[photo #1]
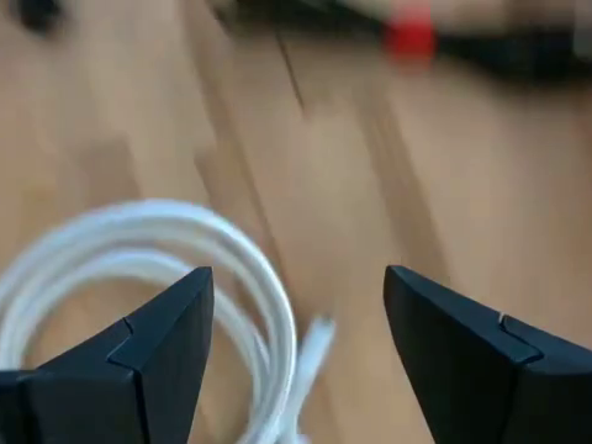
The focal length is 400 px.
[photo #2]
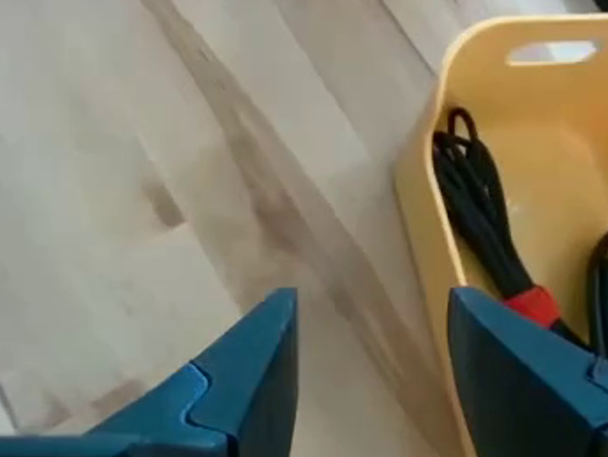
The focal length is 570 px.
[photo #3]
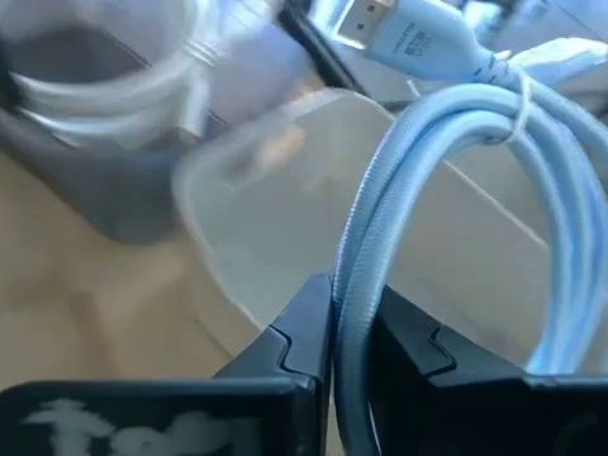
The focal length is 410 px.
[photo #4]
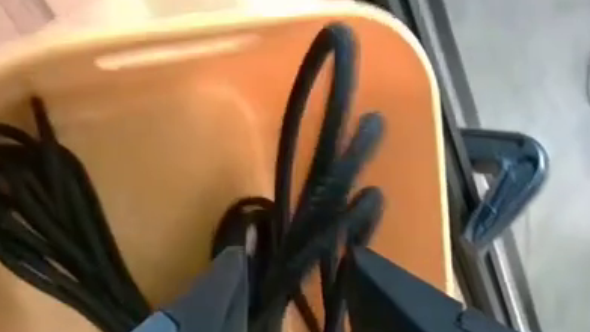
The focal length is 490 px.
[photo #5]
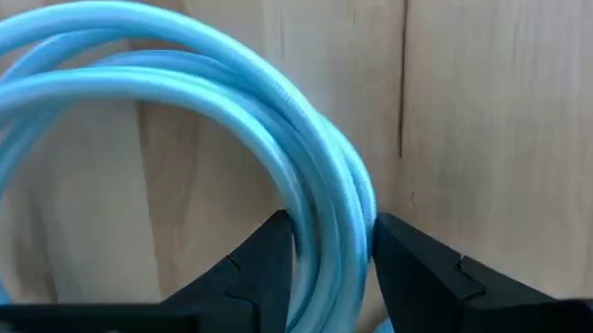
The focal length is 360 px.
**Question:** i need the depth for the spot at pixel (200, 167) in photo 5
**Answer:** 11.1 cm

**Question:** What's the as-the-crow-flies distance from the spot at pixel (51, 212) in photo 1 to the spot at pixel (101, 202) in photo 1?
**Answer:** 2.6 cm

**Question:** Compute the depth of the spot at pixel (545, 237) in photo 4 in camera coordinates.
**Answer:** 214.0 cm

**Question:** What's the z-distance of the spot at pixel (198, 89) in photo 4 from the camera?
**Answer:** 18.7 cm

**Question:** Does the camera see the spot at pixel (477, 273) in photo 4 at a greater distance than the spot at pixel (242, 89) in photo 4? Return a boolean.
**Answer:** true

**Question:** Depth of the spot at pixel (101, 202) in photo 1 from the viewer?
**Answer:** 19.0 cm

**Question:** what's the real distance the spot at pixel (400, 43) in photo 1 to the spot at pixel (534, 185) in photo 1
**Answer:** 8.9 cm

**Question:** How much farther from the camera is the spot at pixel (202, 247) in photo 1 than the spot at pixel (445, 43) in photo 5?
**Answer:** 10.1 cm

